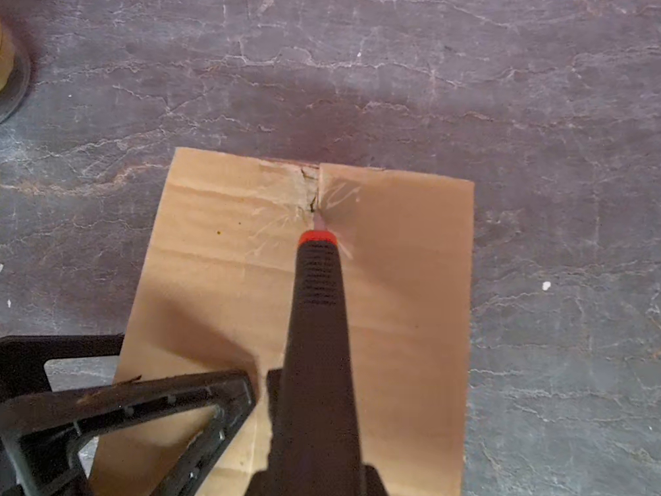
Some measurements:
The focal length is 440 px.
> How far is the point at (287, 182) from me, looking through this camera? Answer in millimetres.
It's 187mm away.
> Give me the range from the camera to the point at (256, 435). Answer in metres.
That's 0.162m.
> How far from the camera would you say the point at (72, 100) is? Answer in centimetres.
It's roughly 38.0cm from the lens.
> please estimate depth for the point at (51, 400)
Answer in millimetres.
Somewhere near 121mm.
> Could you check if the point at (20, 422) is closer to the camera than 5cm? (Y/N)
N
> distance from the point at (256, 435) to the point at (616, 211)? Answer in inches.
The distance is about 13.4in.
